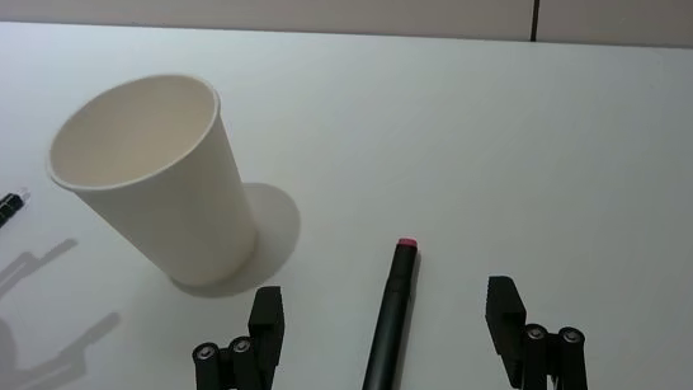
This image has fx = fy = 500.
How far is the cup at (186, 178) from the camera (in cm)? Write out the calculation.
True size: about 12.6 cm
Edge pixels: (91, 100), (255, 234)
Apparent size = sqrt((255 - 91)^2 + (234 - 100)^2) = 212 px
Distance = focal length * true size / apparent size = 500 * 12.6 / 212 = 29.7 cm
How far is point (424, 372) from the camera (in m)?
0.270
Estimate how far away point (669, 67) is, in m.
0.408
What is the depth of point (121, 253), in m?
0.353
